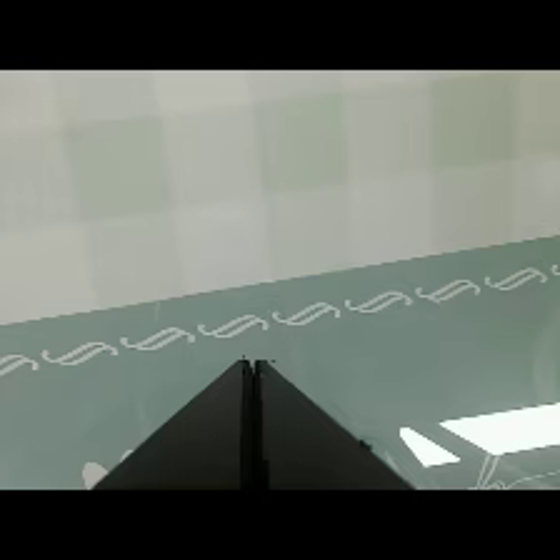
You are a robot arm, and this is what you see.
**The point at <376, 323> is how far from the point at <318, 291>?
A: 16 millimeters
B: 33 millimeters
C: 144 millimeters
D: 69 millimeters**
B

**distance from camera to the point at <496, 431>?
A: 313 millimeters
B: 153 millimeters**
A

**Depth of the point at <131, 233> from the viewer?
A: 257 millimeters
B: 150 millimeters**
A

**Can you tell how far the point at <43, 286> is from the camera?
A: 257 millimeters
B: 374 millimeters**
A

